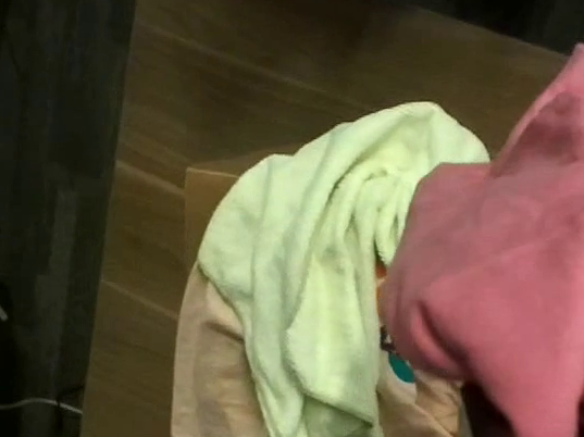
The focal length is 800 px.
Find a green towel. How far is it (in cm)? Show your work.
Location: (308, 220)
Opposite edges: (268, 433), (373, 114)
Size in pixels = sqrt((373 - 268)^2 + (433 - 114)^2) = 336 px
Real size: about 24.6 cm
Distance = focal length * real size / size in pixels = 800 * 24.6 / 336 = 58.6 cm
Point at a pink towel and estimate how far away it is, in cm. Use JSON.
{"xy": [549, 236], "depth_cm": 16.2}
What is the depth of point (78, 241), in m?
2.11
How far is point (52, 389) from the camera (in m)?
2.32
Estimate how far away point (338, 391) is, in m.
0.56
